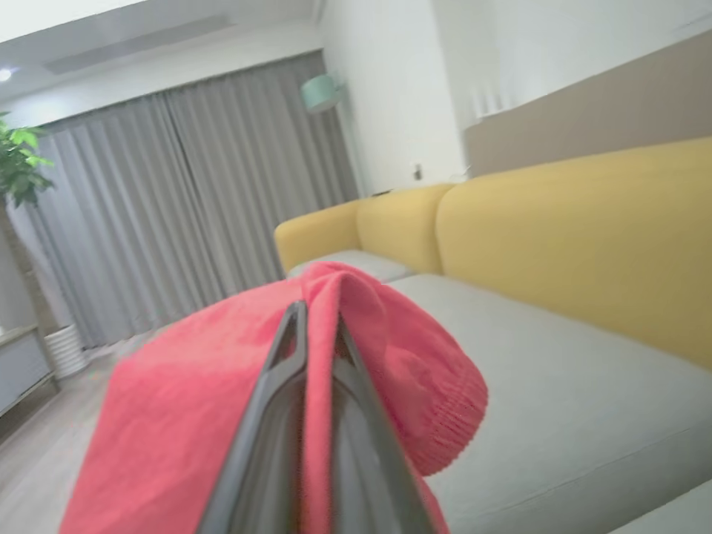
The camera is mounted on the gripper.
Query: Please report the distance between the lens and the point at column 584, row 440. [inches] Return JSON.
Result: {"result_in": 21.3}
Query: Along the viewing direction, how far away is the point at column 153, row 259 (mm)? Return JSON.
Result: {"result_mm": 3171}
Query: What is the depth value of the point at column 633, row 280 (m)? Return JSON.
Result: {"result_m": 0.777}
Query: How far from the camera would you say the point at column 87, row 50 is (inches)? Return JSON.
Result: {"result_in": 100.1}
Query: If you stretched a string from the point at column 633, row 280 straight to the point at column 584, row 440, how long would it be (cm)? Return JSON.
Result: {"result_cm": 39.2}
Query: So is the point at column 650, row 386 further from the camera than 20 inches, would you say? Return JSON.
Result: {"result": true}
